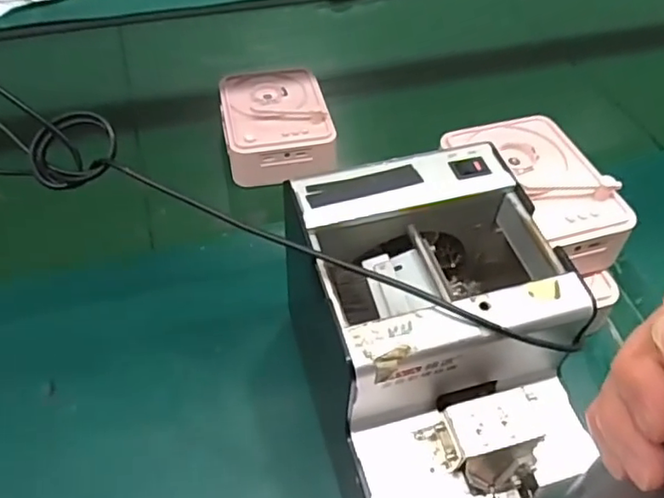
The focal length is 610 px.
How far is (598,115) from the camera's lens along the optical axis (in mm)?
812

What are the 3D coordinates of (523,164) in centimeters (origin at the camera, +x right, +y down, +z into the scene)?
(13.8, -6.1, 43.7)

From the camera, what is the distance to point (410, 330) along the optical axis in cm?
27.9

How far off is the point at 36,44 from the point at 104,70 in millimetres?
102

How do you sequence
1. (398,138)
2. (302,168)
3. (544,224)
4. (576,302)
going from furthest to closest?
(398,138) → (302,168) → (544,224) → (576,302)

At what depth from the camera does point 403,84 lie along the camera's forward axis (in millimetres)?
861

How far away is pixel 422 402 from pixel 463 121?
0.62 meters

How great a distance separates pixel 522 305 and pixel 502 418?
0.06 metres

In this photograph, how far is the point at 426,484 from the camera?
302 mm

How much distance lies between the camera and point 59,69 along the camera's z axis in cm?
67.5

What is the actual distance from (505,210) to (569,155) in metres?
0.13

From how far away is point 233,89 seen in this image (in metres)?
0.59

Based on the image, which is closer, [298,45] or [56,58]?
[56,58]

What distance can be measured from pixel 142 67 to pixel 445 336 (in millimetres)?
543

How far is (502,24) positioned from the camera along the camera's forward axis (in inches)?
35.08

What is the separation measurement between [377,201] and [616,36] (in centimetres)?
62.6

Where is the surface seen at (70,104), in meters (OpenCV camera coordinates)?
(-0.274, -0.152, 0.634)

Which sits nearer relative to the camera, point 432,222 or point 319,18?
point 432,222

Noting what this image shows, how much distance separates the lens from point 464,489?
302mm

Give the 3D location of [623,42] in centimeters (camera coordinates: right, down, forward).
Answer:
(37.7, -26.8, 78.3)

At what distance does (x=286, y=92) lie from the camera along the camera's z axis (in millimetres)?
586

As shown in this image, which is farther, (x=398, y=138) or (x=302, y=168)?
(x=398, y=138)

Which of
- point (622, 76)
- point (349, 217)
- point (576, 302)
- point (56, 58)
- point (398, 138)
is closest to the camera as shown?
point (576, 302)
